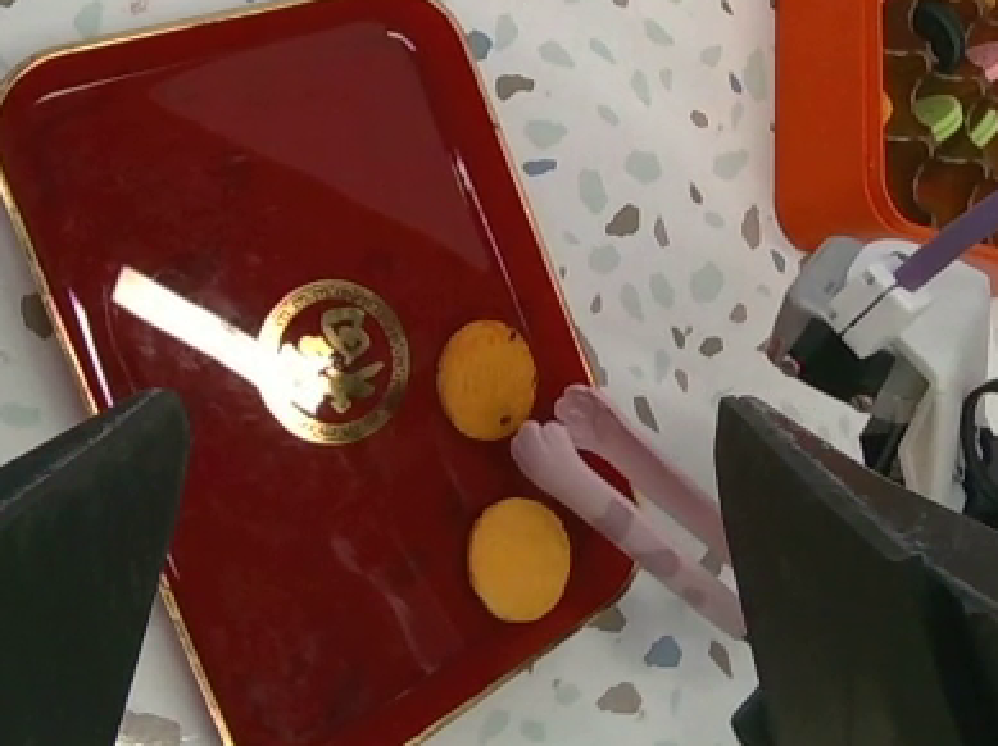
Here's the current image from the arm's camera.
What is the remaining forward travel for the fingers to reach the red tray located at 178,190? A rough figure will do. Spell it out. Fifteen centimetres
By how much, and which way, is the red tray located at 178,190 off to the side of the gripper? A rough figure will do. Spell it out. Left ten centimetres
